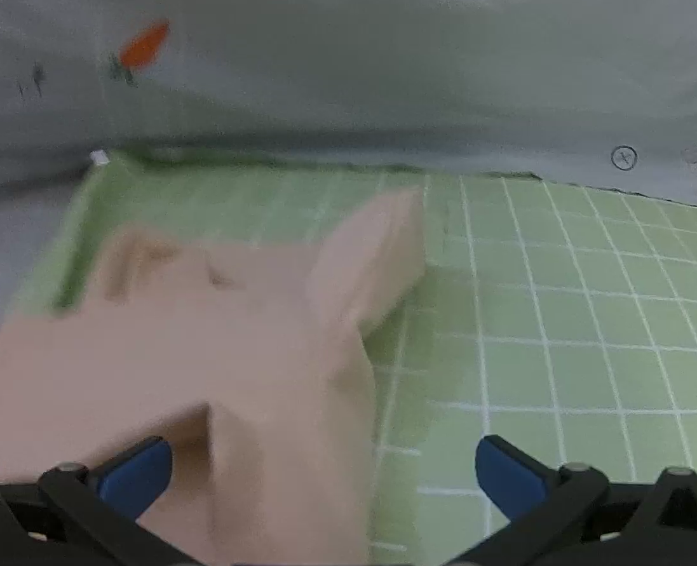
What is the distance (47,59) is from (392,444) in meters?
0.42

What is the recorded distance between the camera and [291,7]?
0.31 meters

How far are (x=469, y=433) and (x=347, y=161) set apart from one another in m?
0.27

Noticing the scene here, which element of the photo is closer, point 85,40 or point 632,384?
point 632,384

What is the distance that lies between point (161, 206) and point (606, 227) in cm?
35.8

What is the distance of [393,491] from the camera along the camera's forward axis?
0.18m

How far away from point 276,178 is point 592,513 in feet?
1.18

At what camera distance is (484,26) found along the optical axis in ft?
1.01

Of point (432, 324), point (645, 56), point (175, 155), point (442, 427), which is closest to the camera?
point (442, 427)

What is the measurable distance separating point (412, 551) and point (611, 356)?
15.3 cm

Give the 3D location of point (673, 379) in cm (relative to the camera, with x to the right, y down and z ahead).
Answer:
(18.1, 4.9, 21.2)

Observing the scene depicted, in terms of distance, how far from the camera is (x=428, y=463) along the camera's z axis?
18.8 centimetres

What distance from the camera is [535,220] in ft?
1.09

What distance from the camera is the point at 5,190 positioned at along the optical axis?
449 millimetres

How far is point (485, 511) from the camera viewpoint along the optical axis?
16.9 cm

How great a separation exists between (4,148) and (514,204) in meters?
0.51

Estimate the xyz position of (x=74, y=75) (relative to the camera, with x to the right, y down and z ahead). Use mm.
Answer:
(-242, -193, 343)

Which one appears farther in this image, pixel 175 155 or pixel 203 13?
pixel 175 155

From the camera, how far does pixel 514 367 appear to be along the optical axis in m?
0.23

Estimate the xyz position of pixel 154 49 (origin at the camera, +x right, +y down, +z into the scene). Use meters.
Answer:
(-0.156, -0.195, 0.332)

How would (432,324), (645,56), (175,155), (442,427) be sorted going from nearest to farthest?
(442,427) → (432,324) → (645,56) → (175,155)

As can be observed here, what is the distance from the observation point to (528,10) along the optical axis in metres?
0.29
